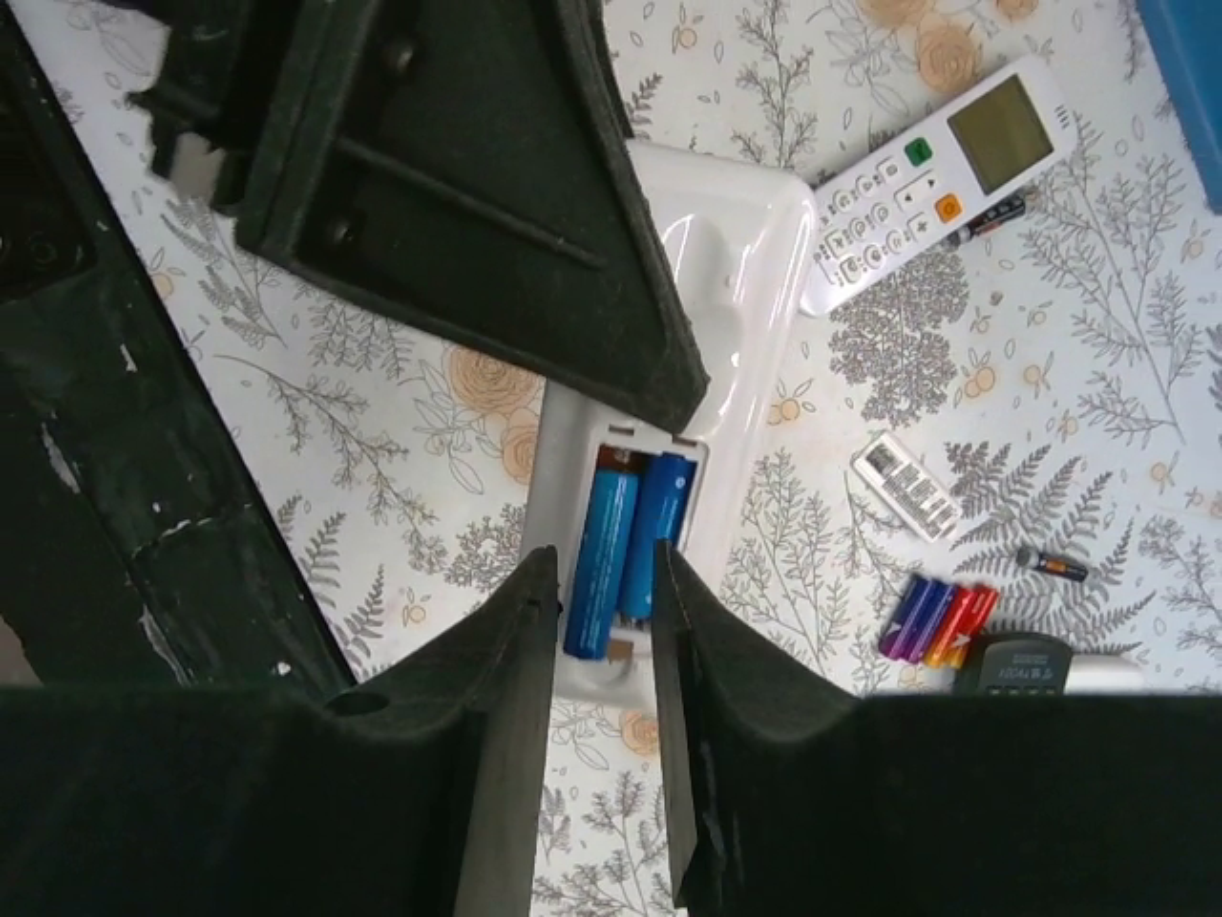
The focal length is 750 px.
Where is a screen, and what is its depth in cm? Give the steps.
Pixel: (1003, 136)
Endpoints: (982, 97), (1021, 171)
Apparent size = sqrt((1021 - 982)^2 + (171 - 97)^2) = 84 px
Real size: about 3.5 cm
Distance = focal length * real size / apparent size = 750 * 3.5 / 84 = 31.2 cm
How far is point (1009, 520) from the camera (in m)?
0.365
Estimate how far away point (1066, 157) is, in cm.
33.5
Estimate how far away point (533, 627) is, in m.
0.106
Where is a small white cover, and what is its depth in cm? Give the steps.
Pixel: (907, 484)
Endpoints: (867, 448), (951, 532)
Apparent size = sqrt((951 - 867)^2 + (532 - 448)^2) = 119 px
Real size: about 5.8 cm
Distance = focal length * real size / apparent size = 750 * 5.8 / 119 = 36.6 cm
